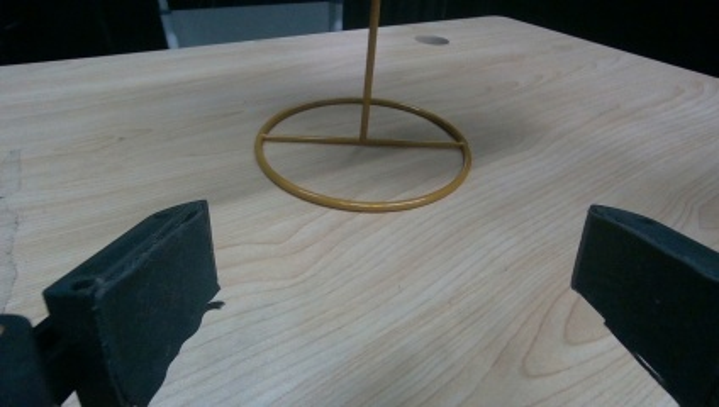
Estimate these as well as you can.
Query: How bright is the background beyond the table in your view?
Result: Mostly very dark
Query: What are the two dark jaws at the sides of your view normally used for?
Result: Gripping objects
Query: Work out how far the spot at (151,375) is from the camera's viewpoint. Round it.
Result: 6 centimetres
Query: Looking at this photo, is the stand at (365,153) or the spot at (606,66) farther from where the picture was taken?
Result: The spot at (606,66)
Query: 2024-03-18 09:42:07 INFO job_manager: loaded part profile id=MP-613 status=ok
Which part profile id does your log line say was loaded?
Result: MP-613
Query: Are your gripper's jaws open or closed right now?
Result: The jaws are open, with a wide gap between them.
